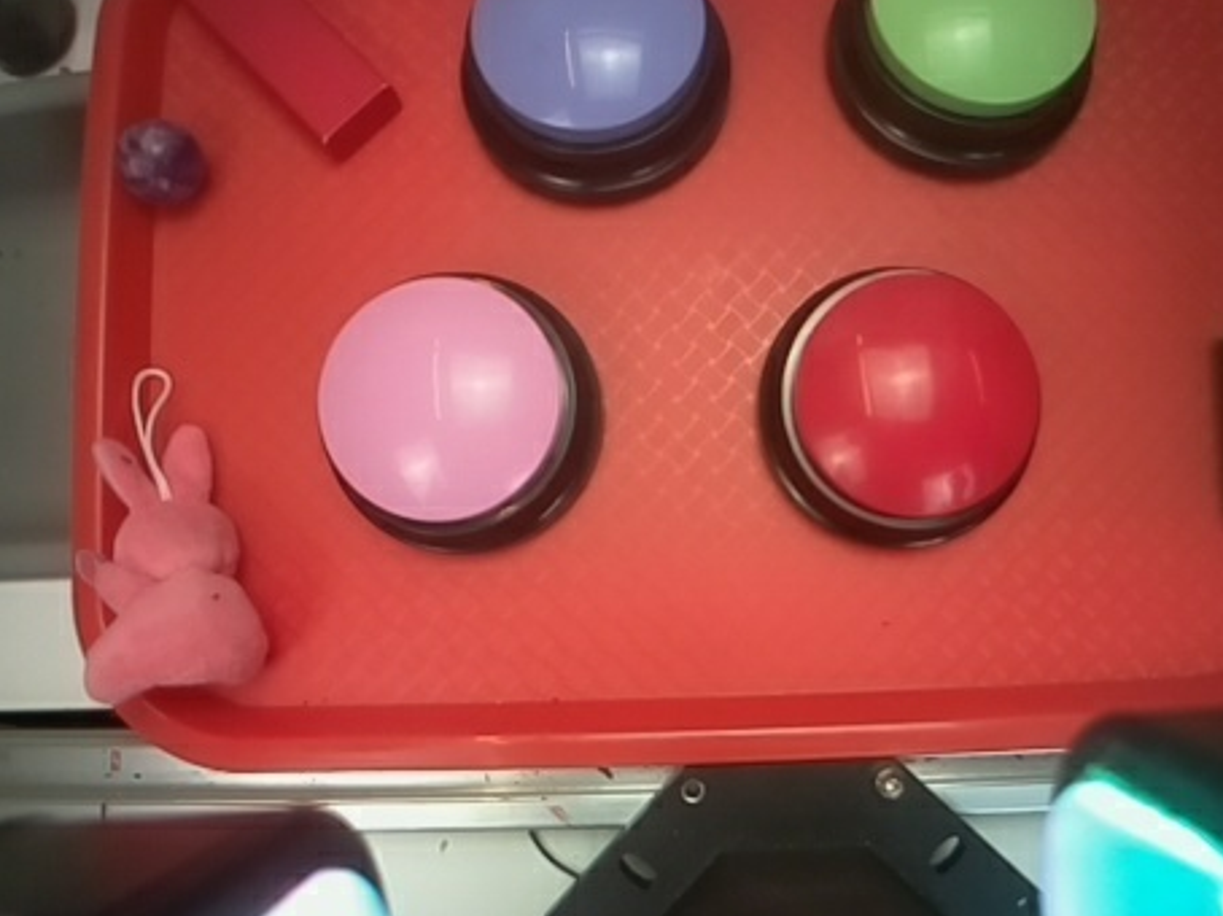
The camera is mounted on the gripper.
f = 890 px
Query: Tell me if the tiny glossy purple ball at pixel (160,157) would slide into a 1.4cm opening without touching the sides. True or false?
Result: false
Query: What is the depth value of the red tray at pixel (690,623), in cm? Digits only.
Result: 28.3
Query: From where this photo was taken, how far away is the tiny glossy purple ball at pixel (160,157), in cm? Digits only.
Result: 26.1
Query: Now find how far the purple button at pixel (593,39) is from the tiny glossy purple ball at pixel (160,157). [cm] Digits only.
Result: 13.9
